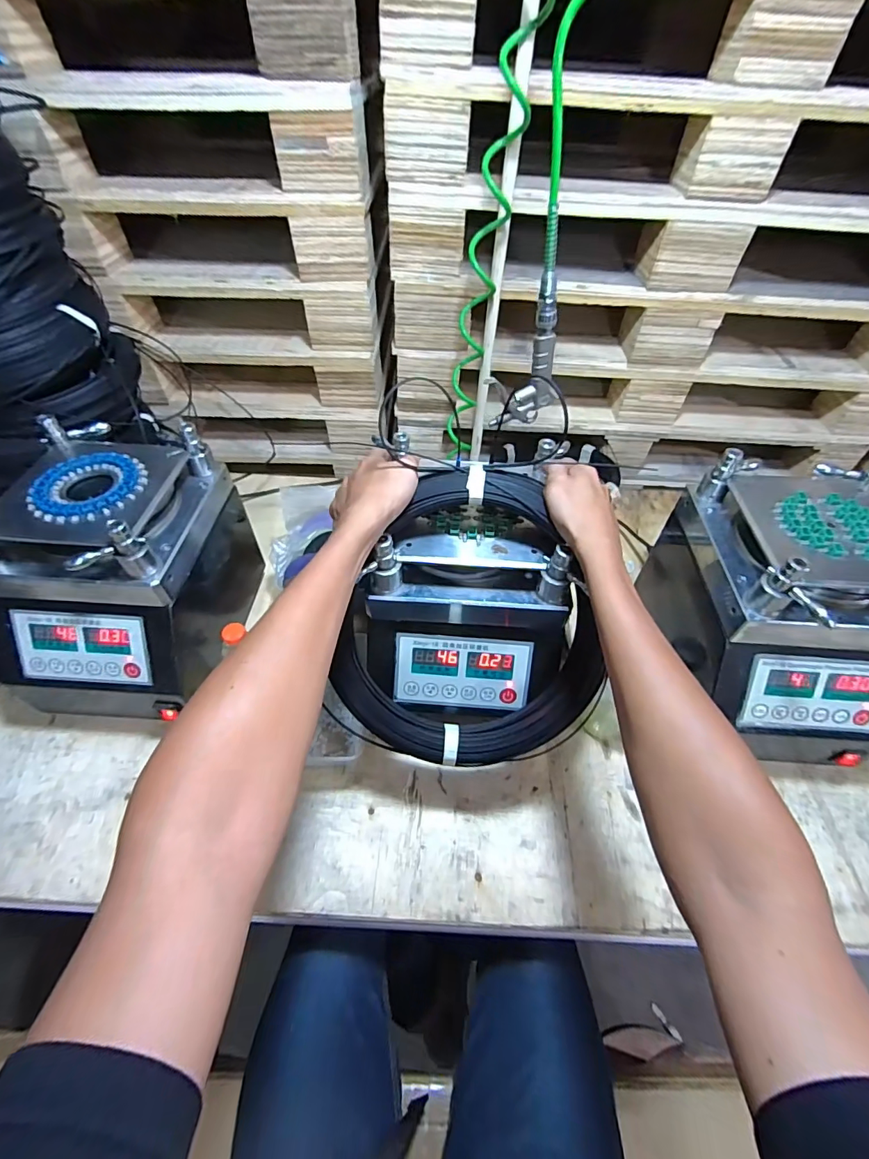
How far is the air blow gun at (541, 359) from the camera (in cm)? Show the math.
Edges: (549, 270), (496, 428)
True size ≈ 20.5 cm
Size in pixels = √((549 - 496)² + (428 - 270)²) = 167 px
Focal length ≈ 460 px
Depth = focal length × true size / size in pixels = 460 × 20.5 / 167 = 56.5 cm
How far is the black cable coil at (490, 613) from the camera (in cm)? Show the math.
Edges: (468, 466), (466, 767)
True size ≈ 32.0 cm
Size in pixels = √((468 - 466)² + (767 - 466)²) = 301 px
Depth = focal length × true size / size in pixels = 460 × 32.0 / 301 = 48.9 cm
